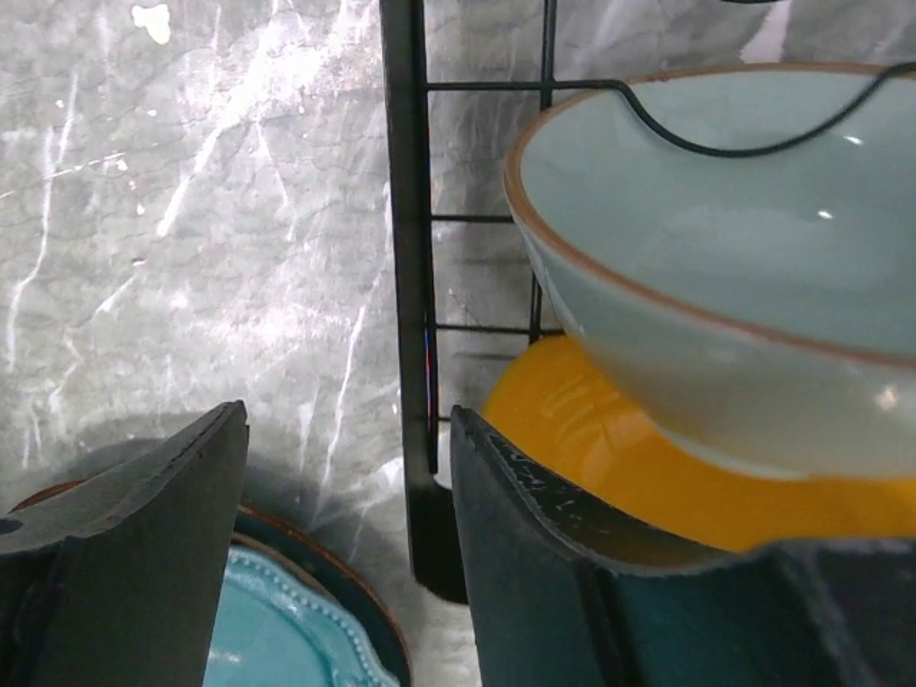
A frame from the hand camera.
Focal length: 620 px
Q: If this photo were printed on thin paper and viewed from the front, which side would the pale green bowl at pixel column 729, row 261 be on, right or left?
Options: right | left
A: right
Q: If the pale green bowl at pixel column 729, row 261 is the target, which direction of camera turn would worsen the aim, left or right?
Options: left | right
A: left
